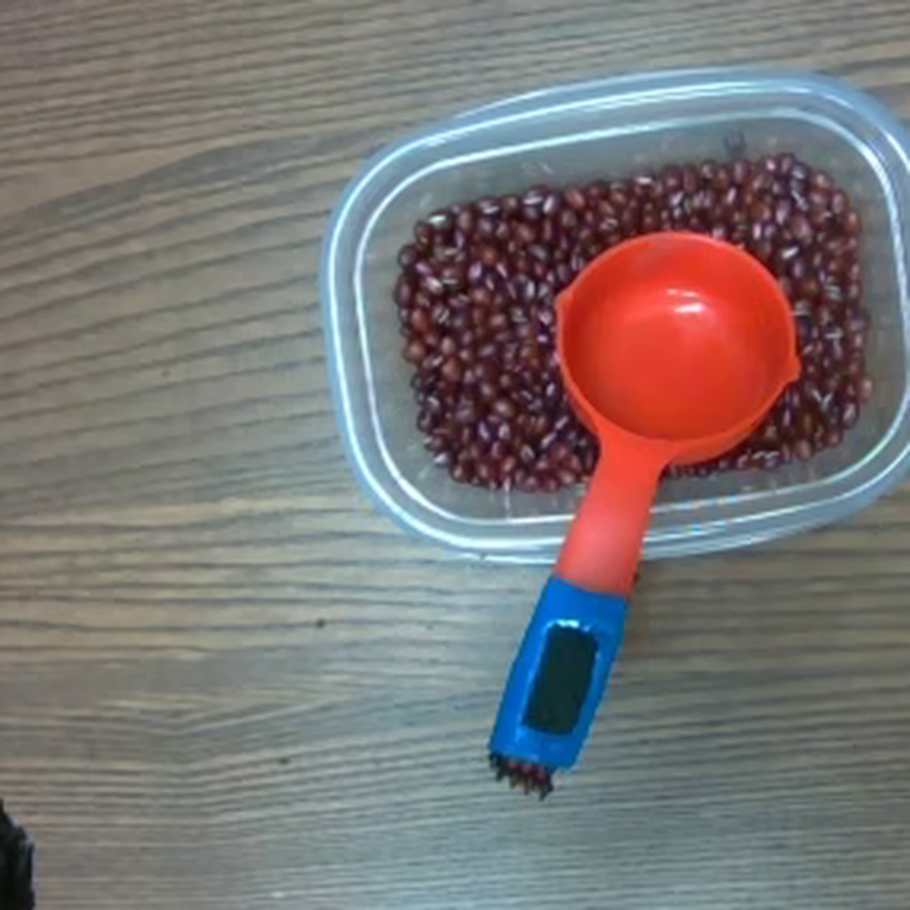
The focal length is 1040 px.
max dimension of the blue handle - 4.4 centimetres.
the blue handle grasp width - 2.2 centimetres.
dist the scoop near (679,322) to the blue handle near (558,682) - 10.4 centimetres.
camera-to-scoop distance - 28.6 centimetres.
